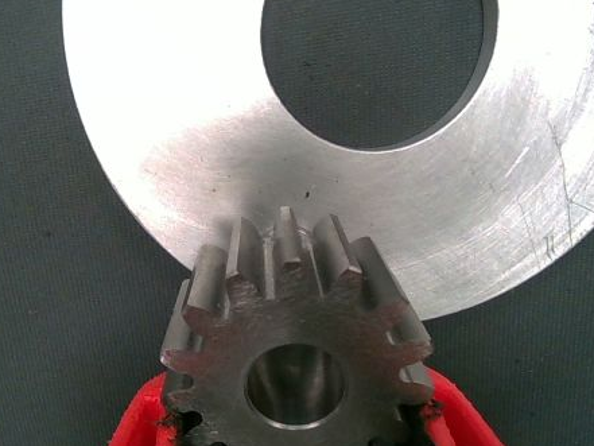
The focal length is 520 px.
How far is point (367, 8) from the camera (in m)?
0.12
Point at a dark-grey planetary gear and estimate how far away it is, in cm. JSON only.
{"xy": [284, 388], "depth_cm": 8.4}
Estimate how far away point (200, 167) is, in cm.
12.0
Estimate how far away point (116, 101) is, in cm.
11.6
